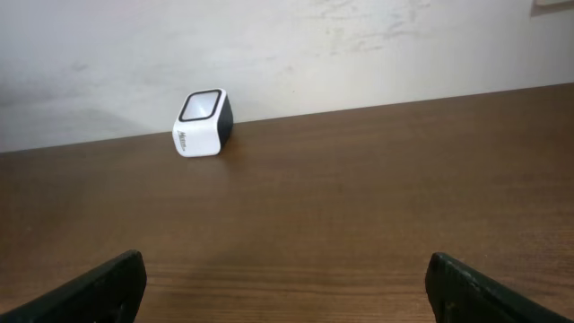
### What depth would a depth sensor at the camera report for the point at (x=263, y=249)?
About 32.3 cm.

### What's the distance between the point at (x=31, y=263) and the point at (x=435, y=60)?
About 70.6 cm.

### Which is more close to camera, the point at (x=398, y=170) or the point at (x=455, y=240)?
The point at (x=455, y=240).

### Depth reading at the point at (x=258, y=116)?
About 64.2 cm.

